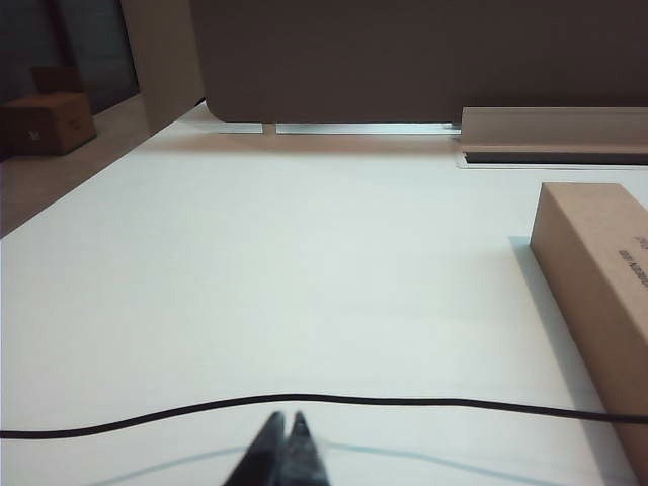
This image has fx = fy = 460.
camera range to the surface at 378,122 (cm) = 75.5
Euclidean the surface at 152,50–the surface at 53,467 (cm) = 232.2
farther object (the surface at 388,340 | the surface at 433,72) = surface at 433,72
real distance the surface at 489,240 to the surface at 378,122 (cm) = 36.5
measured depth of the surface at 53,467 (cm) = 25.6
